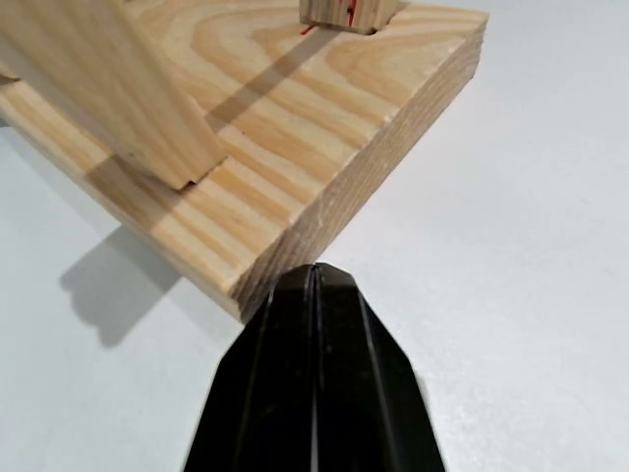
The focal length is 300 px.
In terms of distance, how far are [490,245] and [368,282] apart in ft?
0.151

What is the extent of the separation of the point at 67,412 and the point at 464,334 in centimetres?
13.2

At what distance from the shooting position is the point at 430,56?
0.391ft

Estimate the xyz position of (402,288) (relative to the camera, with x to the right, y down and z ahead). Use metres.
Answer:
(0.031, 0.012, 0.104)

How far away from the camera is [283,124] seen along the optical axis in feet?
0.351

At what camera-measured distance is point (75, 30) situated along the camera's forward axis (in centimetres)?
5.4

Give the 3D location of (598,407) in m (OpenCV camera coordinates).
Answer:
(0.077, 0.042, 0.080)

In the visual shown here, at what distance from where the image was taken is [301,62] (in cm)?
12.4

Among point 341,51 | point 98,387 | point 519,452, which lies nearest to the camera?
point 519,452

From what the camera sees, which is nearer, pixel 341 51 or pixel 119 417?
pixel 119 417

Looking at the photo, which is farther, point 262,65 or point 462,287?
point 262,65

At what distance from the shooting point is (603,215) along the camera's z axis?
0.107 m

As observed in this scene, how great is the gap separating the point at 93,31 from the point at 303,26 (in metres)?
0.111

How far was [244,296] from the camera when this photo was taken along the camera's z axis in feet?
0.280

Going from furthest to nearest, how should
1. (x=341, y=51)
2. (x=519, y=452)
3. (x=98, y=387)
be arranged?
(x=341, y=51), (x=98, y=387), (x=519, y=452)

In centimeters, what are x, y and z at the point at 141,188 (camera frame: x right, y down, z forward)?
(-5.8, -2.2, 9.9)

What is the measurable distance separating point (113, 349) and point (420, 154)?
0.146 metres

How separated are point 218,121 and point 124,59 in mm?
50

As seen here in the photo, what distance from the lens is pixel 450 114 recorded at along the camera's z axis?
14.5cm

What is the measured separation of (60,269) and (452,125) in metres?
0.186

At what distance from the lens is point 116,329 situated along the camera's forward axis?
0.110 m

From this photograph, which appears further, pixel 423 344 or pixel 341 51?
pixel 341 51

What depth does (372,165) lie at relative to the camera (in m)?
0.111
